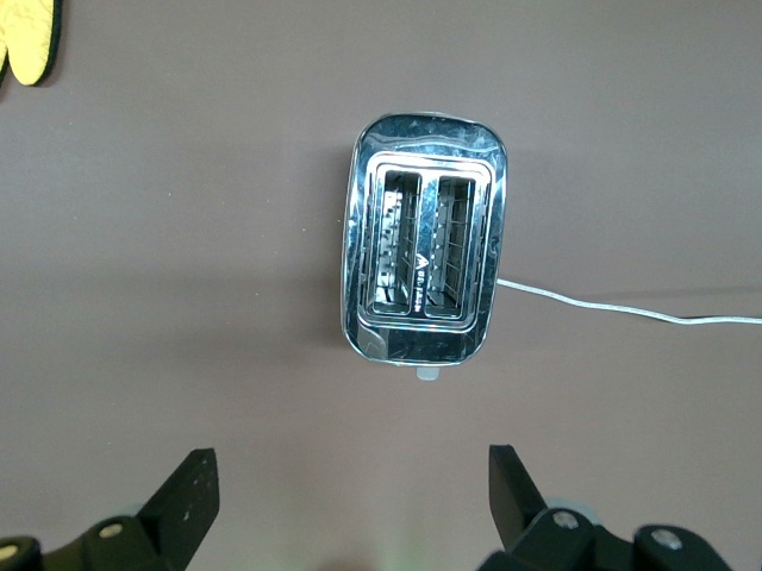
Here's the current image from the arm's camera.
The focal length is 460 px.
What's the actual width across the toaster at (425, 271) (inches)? 6.0 in or so.
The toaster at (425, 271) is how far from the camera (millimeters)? The camera is 453 mm from the toaster at (425, 271).
